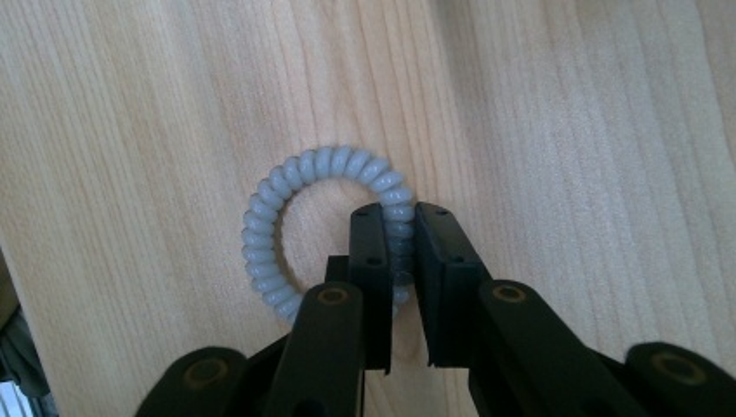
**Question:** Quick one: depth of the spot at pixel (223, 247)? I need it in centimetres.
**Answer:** 11.3 centimetres

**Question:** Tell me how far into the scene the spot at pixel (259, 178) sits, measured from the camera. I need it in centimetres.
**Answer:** 11.0 centimetres

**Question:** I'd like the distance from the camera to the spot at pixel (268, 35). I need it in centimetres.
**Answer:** 10.5 centimetres

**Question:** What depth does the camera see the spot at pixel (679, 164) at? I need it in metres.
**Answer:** 0.102 metres

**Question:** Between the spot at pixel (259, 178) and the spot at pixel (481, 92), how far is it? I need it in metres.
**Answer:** 0.067 metres

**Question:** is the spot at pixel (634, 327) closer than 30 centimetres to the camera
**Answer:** yep

